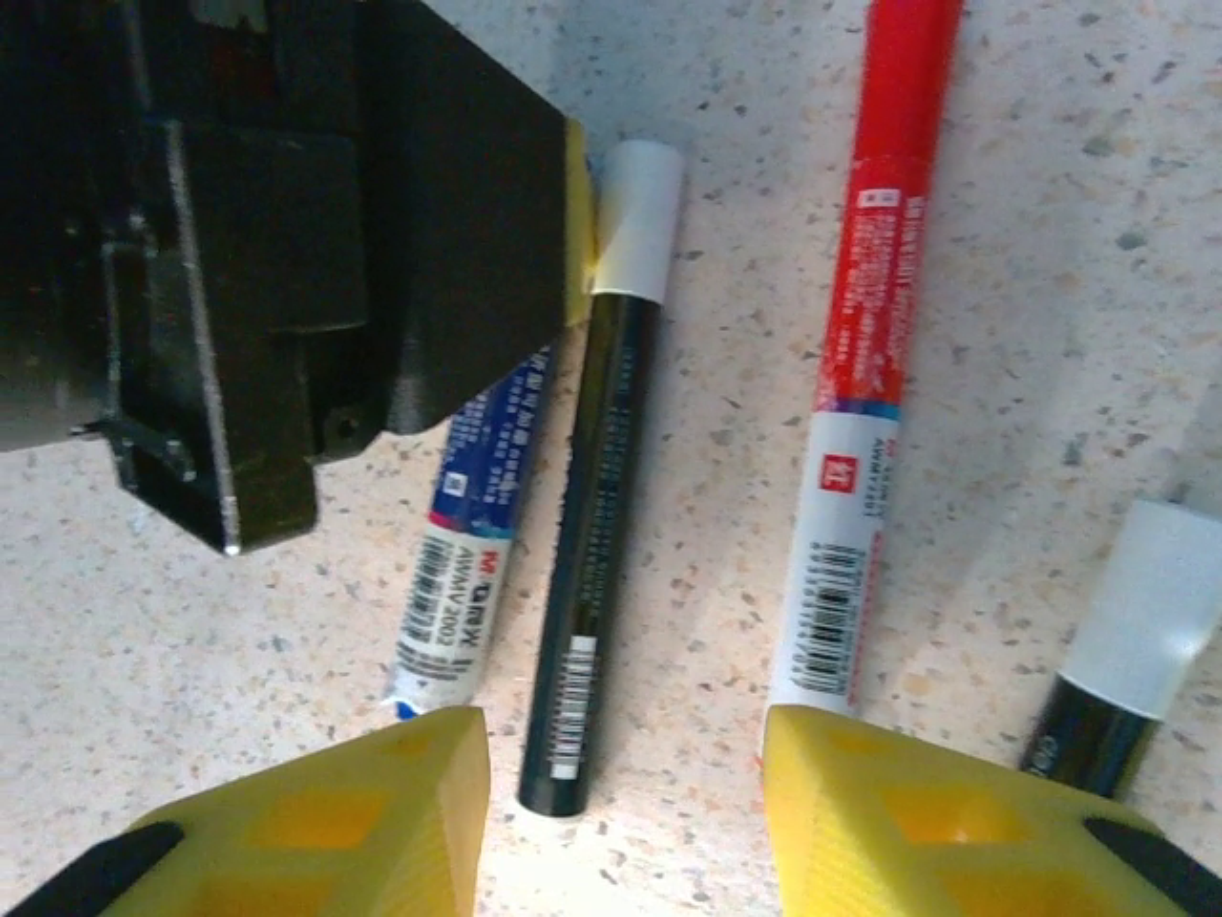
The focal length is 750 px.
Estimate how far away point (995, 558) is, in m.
0.131
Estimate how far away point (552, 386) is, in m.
0.171
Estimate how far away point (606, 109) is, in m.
0.169
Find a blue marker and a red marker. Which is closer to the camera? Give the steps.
Blue marker: pixel (489, 447), depth ≈ 15.6 cm
Red marker: pixel (909, 33), depth ≈ 12.8 cm
Depths: 12.8 < 15.6
Closer to the camera: red marker
